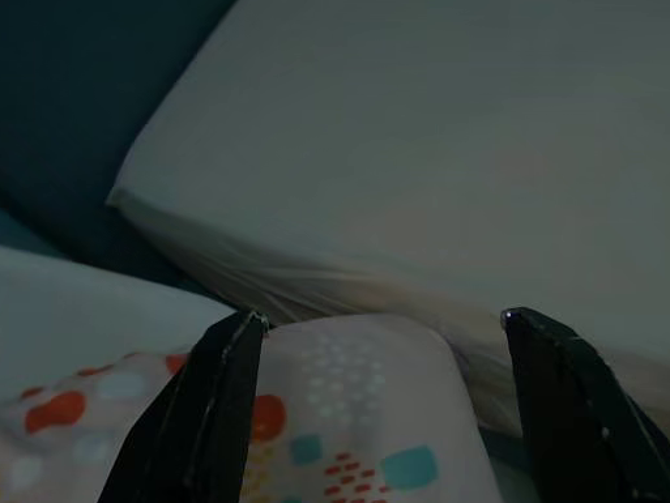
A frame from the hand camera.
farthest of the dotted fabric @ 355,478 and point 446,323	point 446,323
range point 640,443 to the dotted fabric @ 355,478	0.25 m
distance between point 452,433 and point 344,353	0.09 m
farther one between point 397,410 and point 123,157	point 123,157
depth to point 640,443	0.07 m
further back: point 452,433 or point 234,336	point 452,433
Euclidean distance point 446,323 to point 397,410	0.08 m
